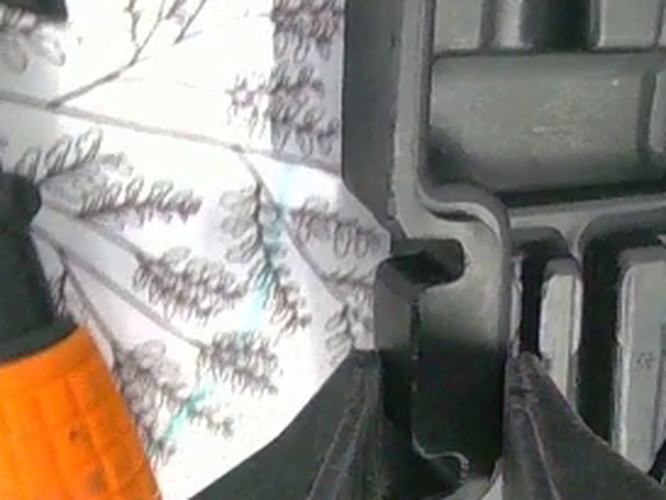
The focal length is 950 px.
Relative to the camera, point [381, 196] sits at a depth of 5.1 inches.
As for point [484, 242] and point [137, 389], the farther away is point [137, 389].
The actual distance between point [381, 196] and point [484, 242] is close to 0.7 inches.
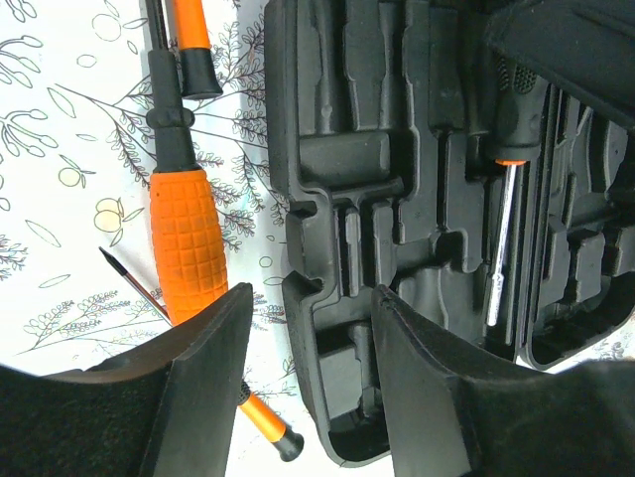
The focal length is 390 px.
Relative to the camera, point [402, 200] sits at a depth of 7.1 inches.
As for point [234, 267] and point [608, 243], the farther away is point [608, 243].
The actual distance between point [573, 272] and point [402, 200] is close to 6.6 inches.
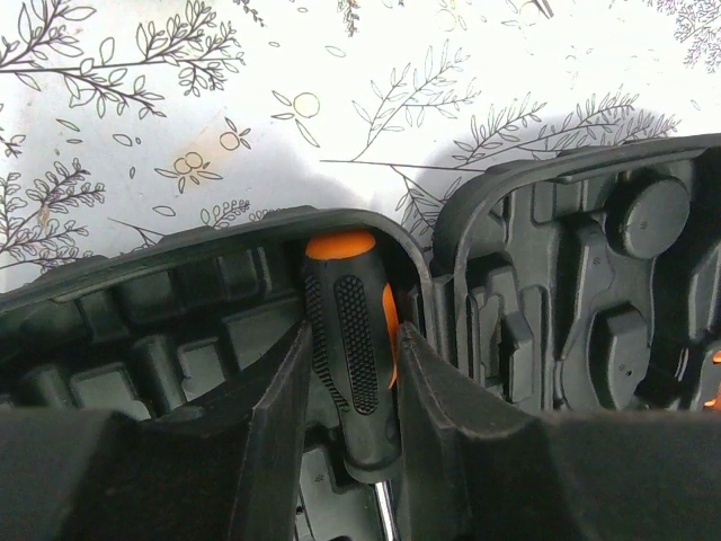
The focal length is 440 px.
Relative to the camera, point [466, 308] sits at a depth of 6.0 inches.
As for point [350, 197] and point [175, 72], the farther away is point [350, 197].
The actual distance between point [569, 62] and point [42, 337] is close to 8.0 inches.
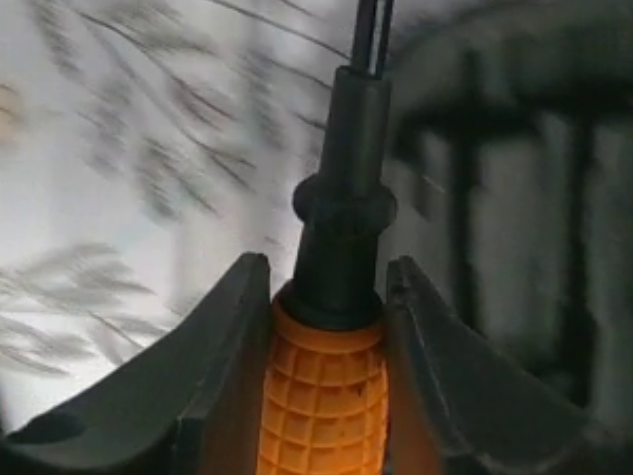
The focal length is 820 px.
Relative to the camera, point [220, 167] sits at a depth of 7.5 inches.
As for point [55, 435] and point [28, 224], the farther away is point [28, 224].
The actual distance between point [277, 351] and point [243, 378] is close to 1.4 inches.
